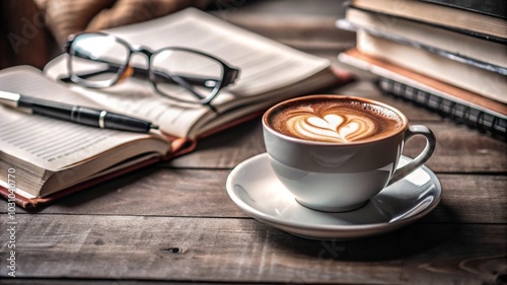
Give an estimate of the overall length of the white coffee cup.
Approximately 10.4 centimeters
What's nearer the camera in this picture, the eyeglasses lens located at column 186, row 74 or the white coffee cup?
The white coffee cup
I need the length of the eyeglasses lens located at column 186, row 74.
Approximately 6.0 centimeters
